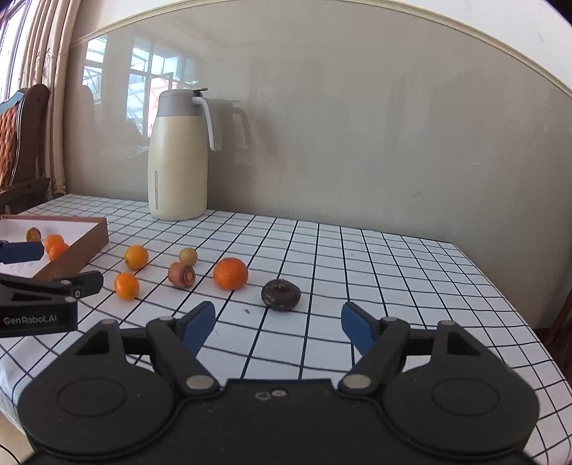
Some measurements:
Measured from the camera, the spot at pixel (488,229) is 54.0 centimetres away.
Measured from the camera, the spot at pixel (98,162) is 67.5 centimetres away.
Measured from the camera, the spot at pixel (335,147) is 55.6 centimetres away.
Measured from the camera, the spot at pixel (416,40) is 42.1 centimetres away.
Measured from the camera, the spot at pixel (422,246) is 51.5 centimetres away.
Measured from the camera, the spot at pixel (468,83) is 42.7 centimetres away.
The image puts the spot at pixel (192,168) at a depth of 50.8 centimetres.
